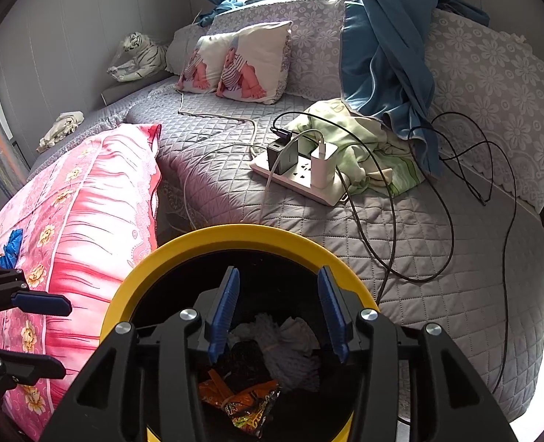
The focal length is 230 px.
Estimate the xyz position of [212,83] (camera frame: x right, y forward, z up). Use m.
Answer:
(-0.309, 0.971, 0.700)

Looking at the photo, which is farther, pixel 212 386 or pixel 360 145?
pixel 360 145

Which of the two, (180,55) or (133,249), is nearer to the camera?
(133,249)

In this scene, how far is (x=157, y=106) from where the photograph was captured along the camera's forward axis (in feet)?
3.090

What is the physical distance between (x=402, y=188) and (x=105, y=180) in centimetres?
57.2

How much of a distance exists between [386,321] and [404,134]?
17.95 inches

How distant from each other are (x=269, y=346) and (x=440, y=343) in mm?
285

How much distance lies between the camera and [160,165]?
2.000 ft

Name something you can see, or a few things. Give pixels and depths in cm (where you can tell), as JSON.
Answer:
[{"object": "grey quilted sofa", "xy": [445, 261], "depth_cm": 27.9}, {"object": "toy white tiger", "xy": [141, 56], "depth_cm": 140.4}, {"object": "pink floral quilt", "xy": [76, 232]}]

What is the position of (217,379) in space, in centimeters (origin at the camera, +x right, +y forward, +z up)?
(-8.0, 25.9, -22.7)

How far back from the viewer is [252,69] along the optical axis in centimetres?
74.3

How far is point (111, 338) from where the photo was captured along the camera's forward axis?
0.058m

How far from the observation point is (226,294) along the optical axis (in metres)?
0.097

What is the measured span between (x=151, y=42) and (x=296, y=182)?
2.243m

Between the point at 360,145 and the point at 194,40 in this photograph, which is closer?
the point at 360,145

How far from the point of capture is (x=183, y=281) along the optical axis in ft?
0.791

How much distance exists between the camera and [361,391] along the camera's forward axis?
0.046m

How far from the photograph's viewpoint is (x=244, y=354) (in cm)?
29.8
